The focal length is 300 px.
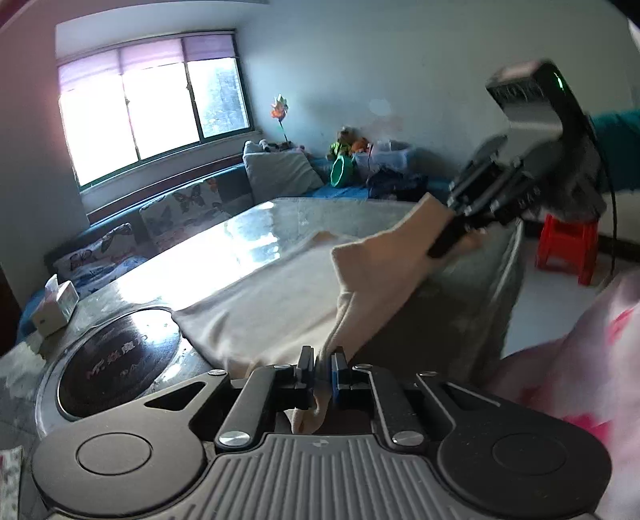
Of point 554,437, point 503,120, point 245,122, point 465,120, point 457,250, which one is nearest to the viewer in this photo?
point 554,437

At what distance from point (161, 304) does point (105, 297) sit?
8.49 inches

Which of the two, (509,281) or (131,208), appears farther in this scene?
(131,208)

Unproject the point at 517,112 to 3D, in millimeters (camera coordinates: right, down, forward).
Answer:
(187, -162, 205)

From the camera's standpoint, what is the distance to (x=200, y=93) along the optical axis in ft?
8.248

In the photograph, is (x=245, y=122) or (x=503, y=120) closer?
(x=503, y=120)

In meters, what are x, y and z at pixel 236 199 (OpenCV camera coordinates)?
(-0.664, -0.634, 2.189)

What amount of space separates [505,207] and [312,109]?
107.44 inches

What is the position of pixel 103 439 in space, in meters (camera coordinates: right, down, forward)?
(-0.051, 0.037, 0.048)

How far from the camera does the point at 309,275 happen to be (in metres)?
0.398

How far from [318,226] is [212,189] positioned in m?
1.735

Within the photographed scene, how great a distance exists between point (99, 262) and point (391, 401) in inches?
76.83

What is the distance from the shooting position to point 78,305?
1.641 ft

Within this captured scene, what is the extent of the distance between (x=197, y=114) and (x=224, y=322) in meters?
3.100

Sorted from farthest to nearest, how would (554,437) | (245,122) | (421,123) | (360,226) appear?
(245,122) → (421,123) → (360,226) → (554,437)

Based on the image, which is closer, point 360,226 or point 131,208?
point 360,226

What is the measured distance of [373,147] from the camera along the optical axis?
1.983m

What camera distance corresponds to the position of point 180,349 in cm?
31.6

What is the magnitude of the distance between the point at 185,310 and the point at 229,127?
3175 mm

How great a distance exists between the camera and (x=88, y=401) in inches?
9.78

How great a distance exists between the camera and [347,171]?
2131 mm

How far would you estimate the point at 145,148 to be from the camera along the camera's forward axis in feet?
7.566

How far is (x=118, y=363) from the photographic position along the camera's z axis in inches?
12.15
